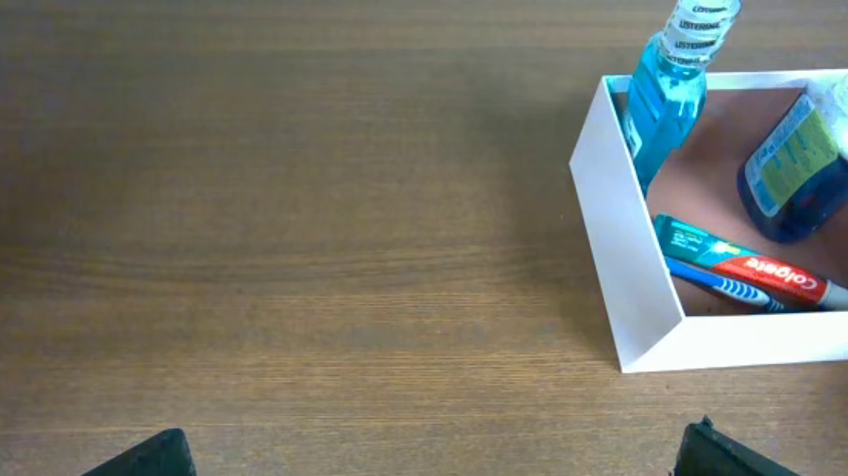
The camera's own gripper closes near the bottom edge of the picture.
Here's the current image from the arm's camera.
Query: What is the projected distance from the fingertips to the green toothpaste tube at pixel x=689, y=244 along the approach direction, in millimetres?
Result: Estimated 283mm.
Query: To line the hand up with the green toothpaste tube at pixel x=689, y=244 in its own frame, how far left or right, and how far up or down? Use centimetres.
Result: The gripper should go 19.1cm right and 7.3cm down.
